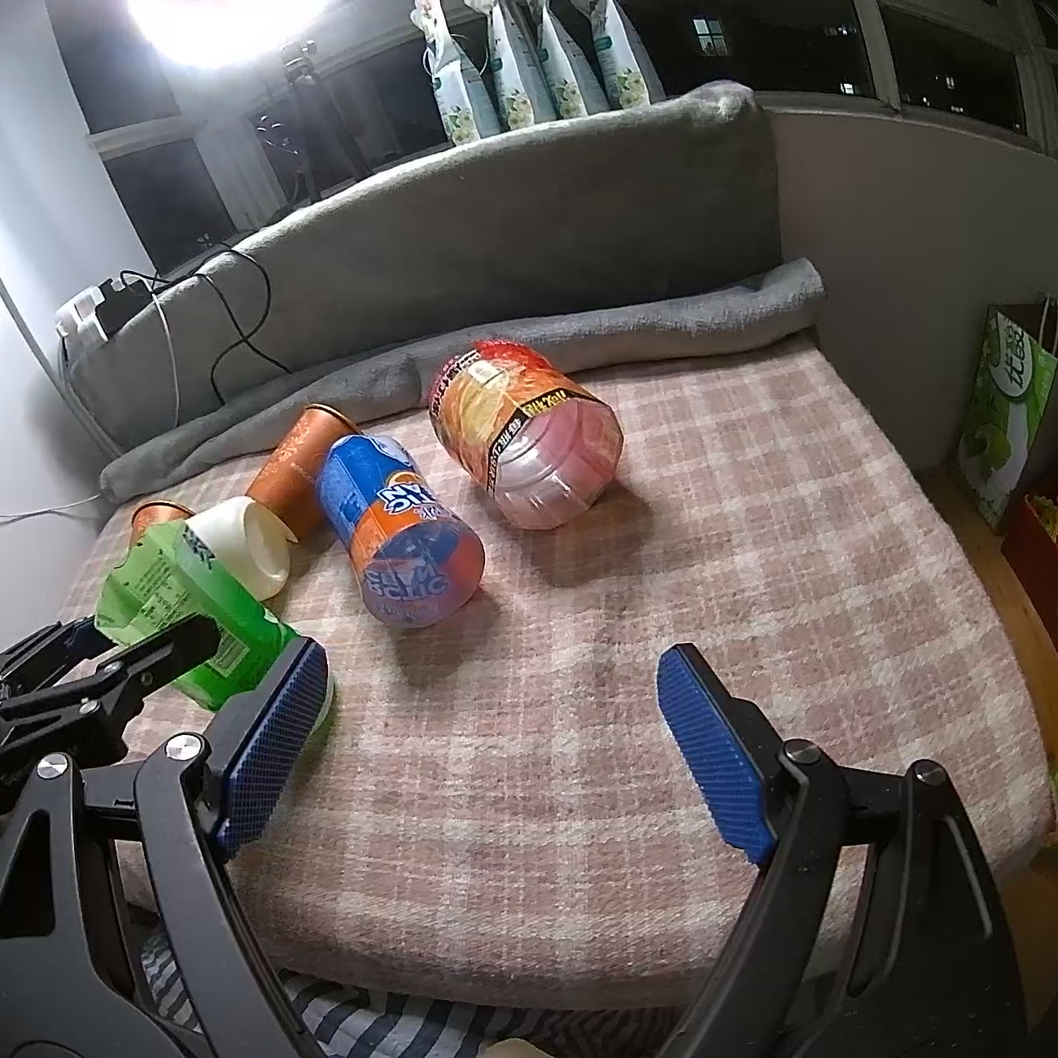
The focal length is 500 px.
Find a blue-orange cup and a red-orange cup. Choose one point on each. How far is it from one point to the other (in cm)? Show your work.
Blue-orange cup: pixel (404, 538), depth ~ 22.6 cm
Red-orange cup: pixel (526, 432), depth ~ 23.6 cm
Difference across the image ~ 7.5 cm
Depth difference = 23.6 - 22.6 = 1.0 cm
Distance = sqrt(difference across the image**2 + depth difference**2) = sqrt(7.5**2 + 1.0**2) = 7.6 cm
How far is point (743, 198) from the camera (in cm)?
30.8
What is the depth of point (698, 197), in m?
0.316
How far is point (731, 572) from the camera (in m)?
0.221
